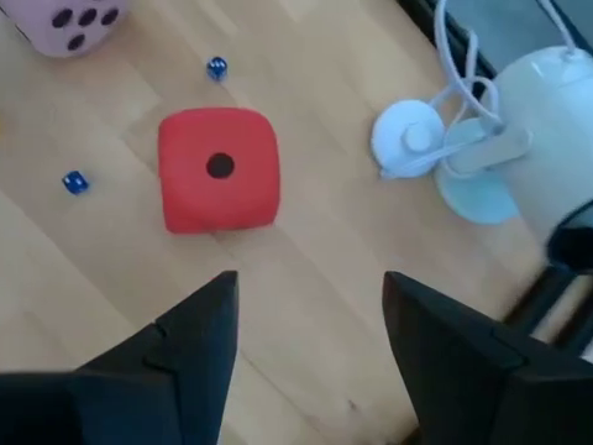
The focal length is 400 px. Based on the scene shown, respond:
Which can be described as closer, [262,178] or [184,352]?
[184,352]

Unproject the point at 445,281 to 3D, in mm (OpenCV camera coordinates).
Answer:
(142, 56, 390)

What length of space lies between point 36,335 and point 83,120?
6.71 inches

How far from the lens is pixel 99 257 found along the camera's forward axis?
30.8 centimetres

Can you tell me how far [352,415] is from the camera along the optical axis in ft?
1.17

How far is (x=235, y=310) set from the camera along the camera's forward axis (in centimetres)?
9.5

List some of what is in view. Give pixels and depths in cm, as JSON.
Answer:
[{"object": "red die", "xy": [218, 167], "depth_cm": 25.7}]

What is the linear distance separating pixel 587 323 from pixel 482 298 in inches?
4.49

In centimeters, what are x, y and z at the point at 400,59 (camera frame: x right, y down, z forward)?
(10.1, -15.8, 39.3)

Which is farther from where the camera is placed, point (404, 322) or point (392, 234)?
point (392, 234)

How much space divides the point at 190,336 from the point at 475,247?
15.14 inches

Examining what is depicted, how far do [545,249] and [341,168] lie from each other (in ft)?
0.56

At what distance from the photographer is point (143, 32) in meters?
0.33

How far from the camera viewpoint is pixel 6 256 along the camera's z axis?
29.1 cm

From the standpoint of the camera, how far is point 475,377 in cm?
6.8

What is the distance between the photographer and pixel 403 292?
0.09 m

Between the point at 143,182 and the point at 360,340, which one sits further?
the point at 360,340

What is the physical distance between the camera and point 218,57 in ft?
1.10
